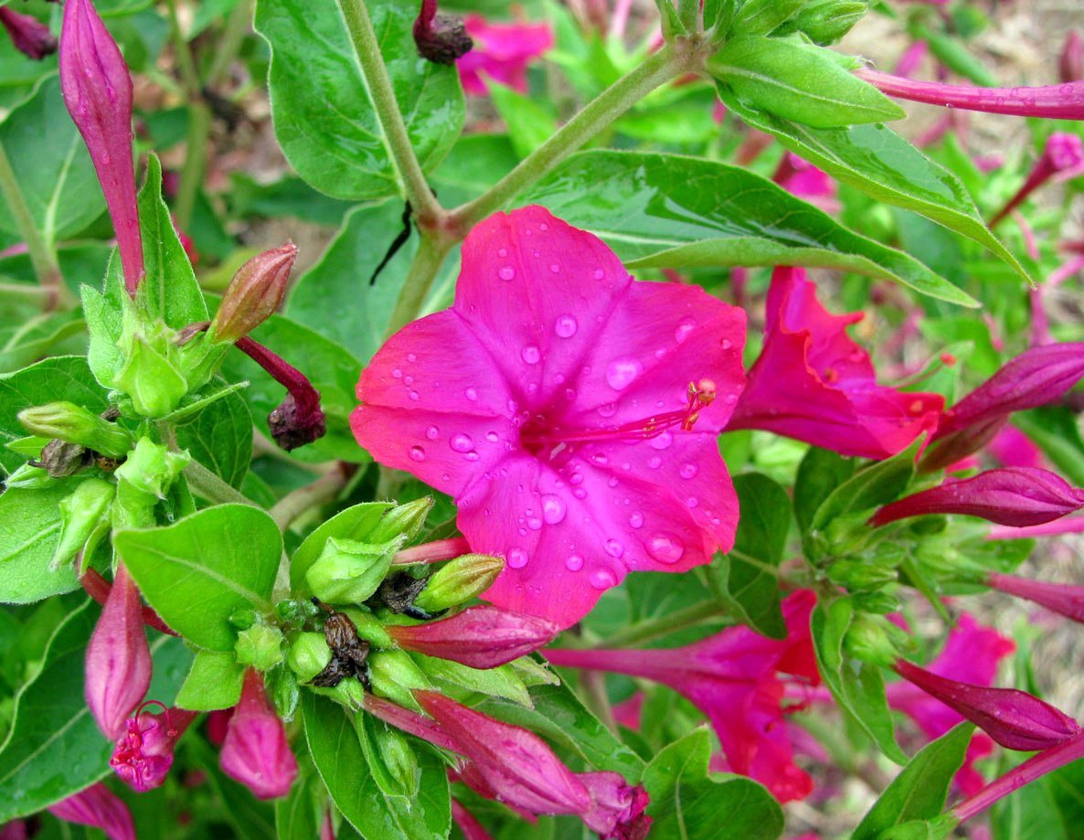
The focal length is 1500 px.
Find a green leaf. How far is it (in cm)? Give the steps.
Location: (712, 219)
Edges: (543, 180), (972, 301)
Size in pixels = √((972 − 543)² + (301 − 180)²) = 446 px
Real size ≈ 5.8 cm
Depth = focal length × real size ÷ size in pixels = 1500 × 5.8 ÷ 446 = 19.5 cm
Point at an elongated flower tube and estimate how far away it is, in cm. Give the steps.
Location: (117, 658)
Edges: (111, 738), (123, 565)
Size in pixels = √((123 − 111)² + (738 − 565)²) = 173 px
Real size ≈ 1.8 cm
Depth = focal length × real size ÷ size in pixels = 1500 × 1.8 ÷ 173 = 15.6 cm
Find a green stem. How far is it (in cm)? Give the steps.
Location: (576, 133)
Edges: (452, 227), (684, 51)
Size in pixels = √((684 − 452)² + (227 − 51)²) = 291 px
Real size ≈ 3.6 cm
Depth = focal length × real size ÷ size in pixels = 1500 × 3.6 ÷ 291 = 18.6 cm
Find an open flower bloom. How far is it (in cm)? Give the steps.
Location: (563, 415)
Edges: (465, 243), (683, 568)
Size in pixels = √((683 − 465)² + (568 − 243)²) = 391 px
Real size ≈ 4.8 cm
Depth = focal length × real size ÷ size in pixels = 1500 × 4.8 ÷ 391 = 18.4 cm
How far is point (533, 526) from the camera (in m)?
0.180
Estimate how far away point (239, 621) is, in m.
0.165
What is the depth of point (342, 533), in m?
0.169
